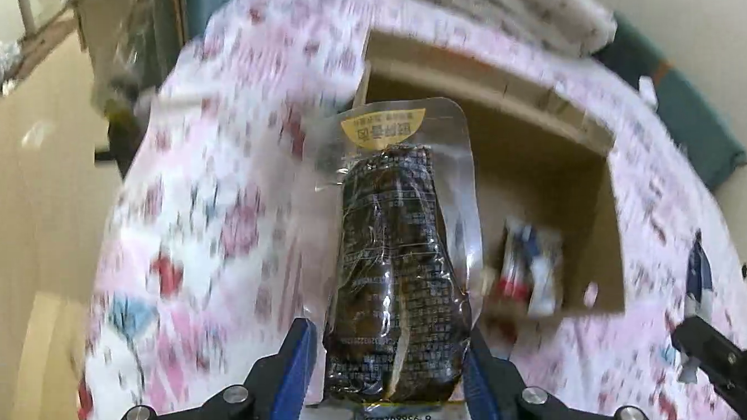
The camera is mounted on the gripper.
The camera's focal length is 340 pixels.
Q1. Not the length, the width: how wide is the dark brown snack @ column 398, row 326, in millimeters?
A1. Roughly 41 mm

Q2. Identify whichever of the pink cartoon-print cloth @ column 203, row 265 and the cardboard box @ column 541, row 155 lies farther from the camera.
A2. The cardboard box

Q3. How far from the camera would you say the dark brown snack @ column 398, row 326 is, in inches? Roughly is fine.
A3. Roughly 4 in

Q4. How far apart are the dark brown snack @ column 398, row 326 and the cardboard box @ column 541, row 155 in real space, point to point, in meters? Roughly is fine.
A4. Roughly 0.32 m

